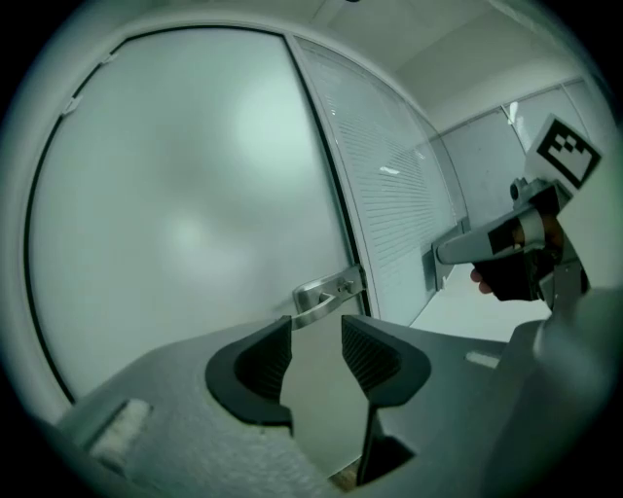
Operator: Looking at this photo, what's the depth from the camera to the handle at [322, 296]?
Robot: The camera is 29.2 centimetres from the handle at [322, 296].
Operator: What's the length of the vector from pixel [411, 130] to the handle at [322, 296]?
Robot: It's about 131.9 centimetres.
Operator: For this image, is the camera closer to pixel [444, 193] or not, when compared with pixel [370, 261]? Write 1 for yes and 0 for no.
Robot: 0
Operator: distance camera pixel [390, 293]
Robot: Its depth is about 42.7 centimetres.
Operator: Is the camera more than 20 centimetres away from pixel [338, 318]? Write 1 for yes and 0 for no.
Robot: 1
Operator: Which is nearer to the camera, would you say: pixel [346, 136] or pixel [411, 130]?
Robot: It's pixel [346, 136].
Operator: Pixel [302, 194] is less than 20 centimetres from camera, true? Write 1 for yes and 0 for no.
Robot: 0
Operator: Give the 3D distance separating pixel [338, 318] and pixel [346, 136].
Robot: approx 55.2 centimetres
